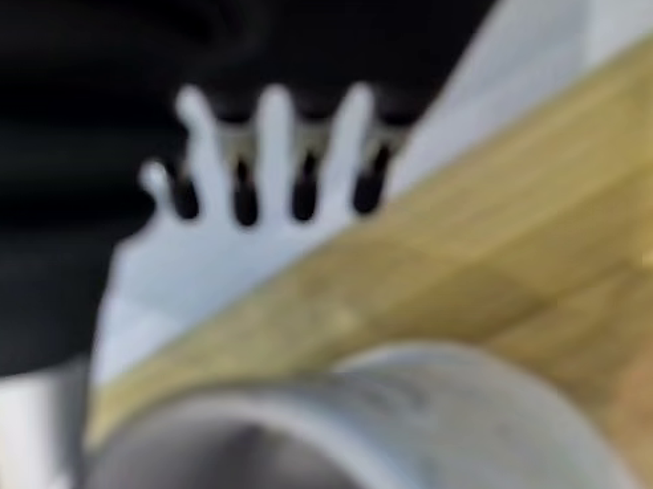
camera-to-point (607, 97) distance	17.0cm
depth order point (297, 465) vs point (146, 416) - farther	Point (297, 465)
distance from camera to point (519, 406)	12.6cm
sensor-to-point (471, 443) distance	9.2cm
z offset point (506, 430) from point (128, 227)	4.3cm
